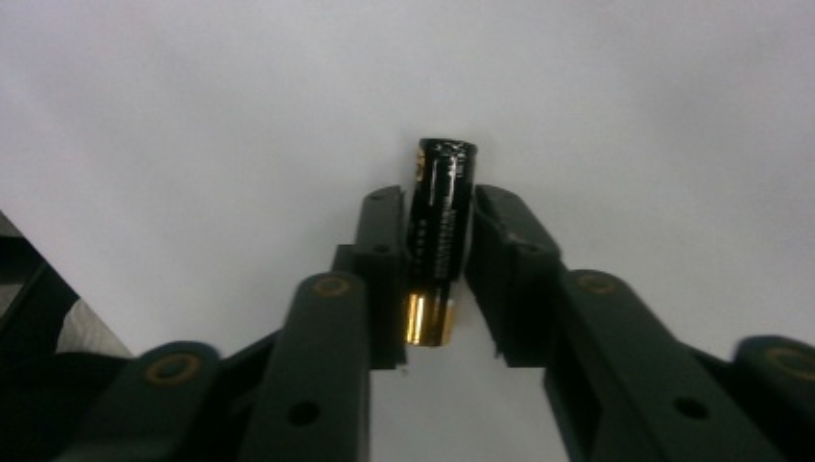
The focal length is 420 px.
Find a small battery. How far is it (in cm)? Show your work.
Pixel: (444, 156)
Edges: (422, 345), (448, 141)
Size in the image = √((448 − 422)² + (345 − 141)²) = 206 px
Real size ≈ 4.5 cm
Depth = focal length × real size / size in the image = 420 × 4.5 / 206 = 9.2 cm
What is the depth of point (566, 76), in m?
0.102
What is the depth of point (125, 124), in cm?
11.1
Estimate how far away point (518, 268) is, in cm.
7.3
